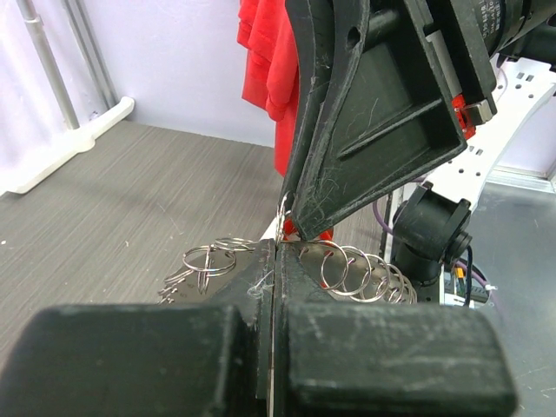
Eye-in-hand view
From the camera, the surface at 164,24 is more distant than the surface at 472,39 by 56.2 centimeters.
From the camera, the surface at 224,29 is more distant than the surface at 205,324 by 63.2 centimeters.
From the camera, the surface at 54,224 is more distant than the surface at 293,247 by 44.1 centimeters.
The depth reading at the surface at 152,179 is 67.2 centimeters.
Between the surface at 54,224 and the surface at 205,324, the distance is 67.5 centimeters.
